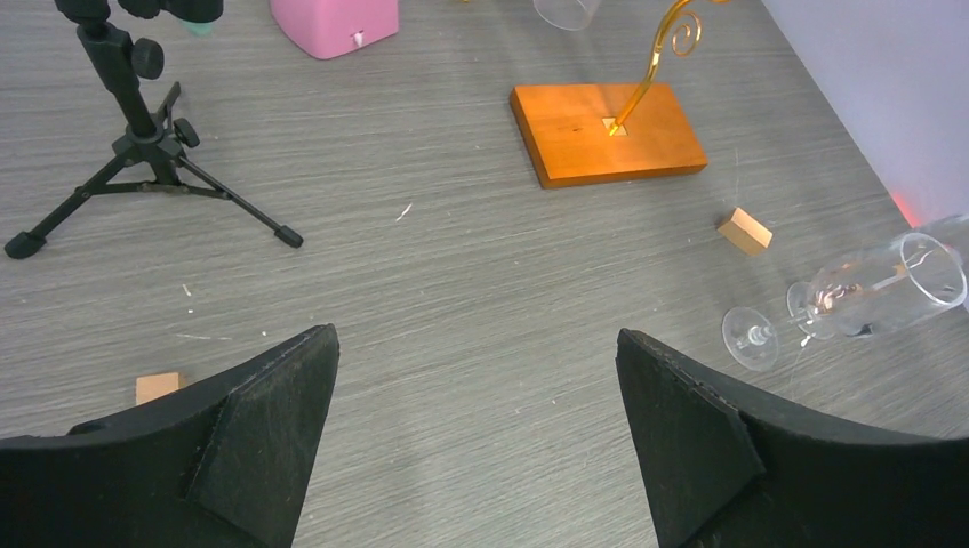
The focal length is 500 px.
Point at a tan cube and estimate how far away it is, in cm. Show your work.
Position in the image: (749, 234)
Endpoints: (728, 218), (765, 248)
Apparent span = sqrt((765 - 728)^2 + (248 - 218)^2) = 48 px
Physical span ≈ 5.2 cm
Depth = focal length * physical span / apparent span = 500 * 5.2 / 48 = 54.2 cm
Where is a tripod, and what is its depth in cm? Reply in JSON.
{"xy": [152, 143], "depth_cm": 33.7}
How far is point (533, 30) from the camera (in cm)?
60.7
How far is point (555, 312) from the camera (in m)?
0.46
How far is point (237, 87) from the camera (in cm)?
45.8
